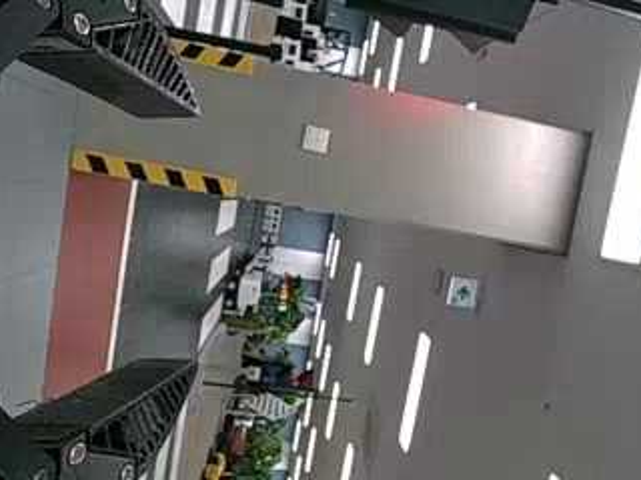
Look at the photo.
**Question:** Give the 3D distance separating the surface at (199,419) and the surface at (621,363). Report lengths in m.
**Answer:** ~7.096 meters

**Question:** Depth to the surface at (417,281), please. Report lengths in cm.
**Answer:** ~511.6 centimeters

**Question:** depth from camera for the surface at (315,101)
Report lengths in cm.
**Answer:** ~224.2 centimeters

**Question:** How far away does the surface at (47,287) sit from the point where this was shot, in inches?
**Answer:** ~87.0 inches

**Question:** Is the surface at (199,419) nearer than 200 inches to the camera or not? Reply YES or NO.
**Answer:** NO

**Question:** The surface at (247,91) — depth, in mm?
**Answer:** ~2223 millimeters

